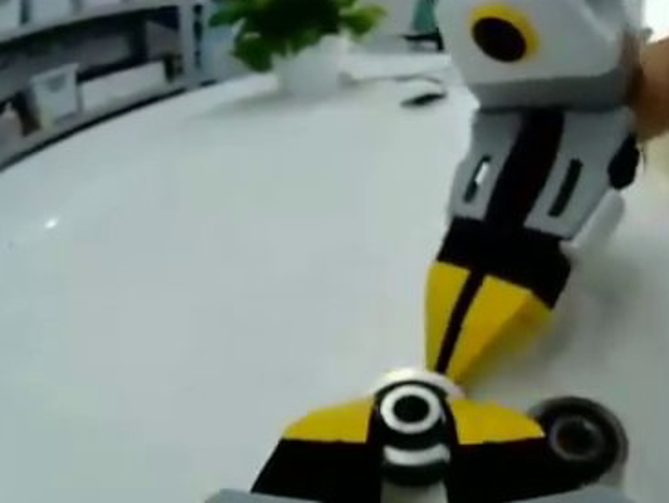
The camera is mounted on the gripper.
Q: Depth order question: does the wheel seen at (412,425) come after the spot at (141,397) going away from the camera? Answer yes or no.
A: no
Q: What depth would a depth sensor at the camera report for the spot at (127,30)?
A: 221.2 centimeters
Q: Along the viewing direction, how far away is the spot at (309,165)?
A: 39.9 centimeters
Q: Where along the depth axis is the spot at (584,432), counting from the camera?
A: 10.1 centimeters
